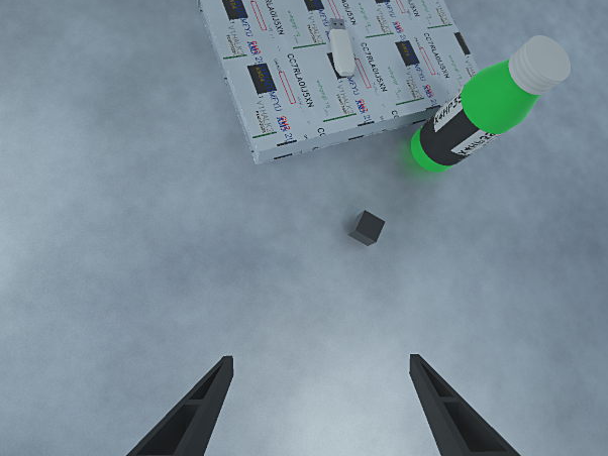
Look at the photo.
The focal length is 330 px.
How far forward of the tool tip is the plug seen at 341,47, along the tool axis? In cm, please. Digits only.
14.7
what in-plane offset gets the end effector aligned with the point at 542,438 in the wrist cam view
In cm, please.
16.9 to the right, then 12.1 down
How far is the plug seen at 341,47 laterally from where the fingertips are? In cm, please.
1.7 to the right
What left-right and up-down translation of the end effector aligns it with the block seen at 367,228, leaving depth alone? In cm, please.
3.4 to the right, then 3.9 up
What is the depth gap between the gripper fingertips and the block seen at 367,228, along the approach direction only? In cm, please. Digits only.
10.5
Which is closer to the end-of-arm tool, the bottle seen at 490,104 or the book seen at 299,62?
bottle
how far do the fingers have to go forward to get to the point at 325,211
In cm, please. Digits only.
12.2
